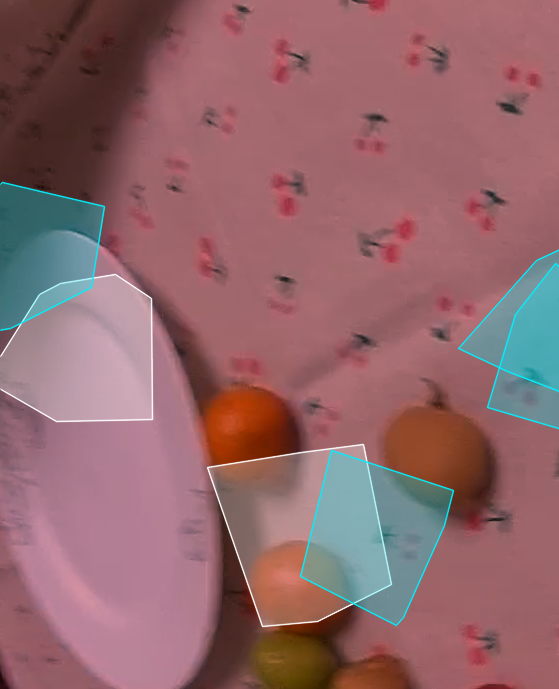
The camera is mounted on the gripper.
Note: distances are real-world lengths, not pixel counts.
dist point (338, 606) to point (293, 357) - 82 mm
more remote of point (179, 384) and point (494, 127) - point (179, 384)
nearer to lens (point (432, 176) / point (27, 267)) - point (432, 176)
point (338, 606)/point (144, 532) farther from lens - point (144, 532)
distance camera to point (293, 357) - 244 mm
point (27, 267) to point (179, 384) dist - 126 mm
